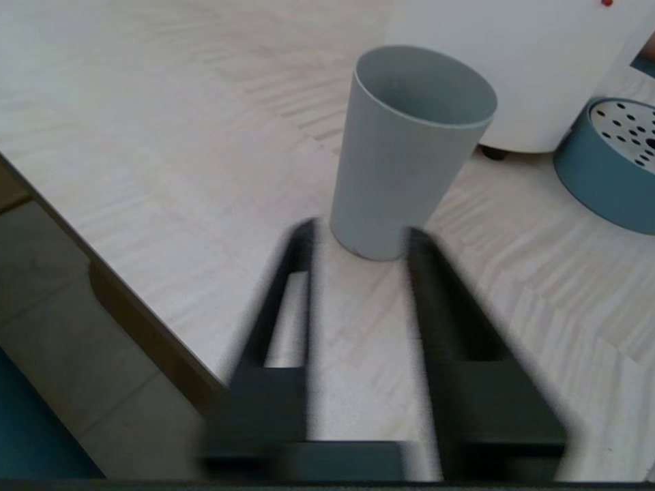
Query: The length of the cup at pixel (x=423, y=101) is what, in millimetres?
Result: 134 millimetres
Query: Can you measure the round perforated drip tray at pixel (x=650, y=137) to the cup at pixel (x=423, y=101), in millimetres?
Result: 239 millimetres
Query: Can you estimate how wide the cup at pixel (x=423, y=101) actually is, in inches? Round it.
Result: 3 inches
